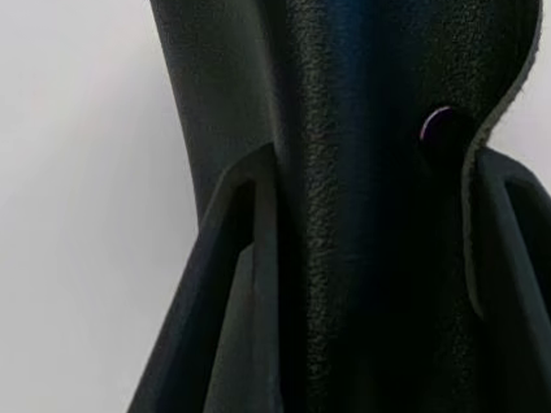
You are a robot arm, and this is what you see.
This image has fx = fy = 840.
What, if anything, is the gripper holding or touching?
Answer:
It seems to be holding a black, leather-like item between its fingers.
am i right that the point at 143,138 is further from camera than the snap stud at 441,125
Answer in JSON.
Answer:
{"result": true}
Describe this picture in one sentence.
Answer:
A close-up shows a black, leather-like item with a grained texture and a small round stud or hole, between two dark gripper fingers against a plain pale background.
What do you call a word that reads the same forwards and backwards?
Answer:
A palindrome.
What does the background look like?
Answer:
A plain, pale grey-white surface.
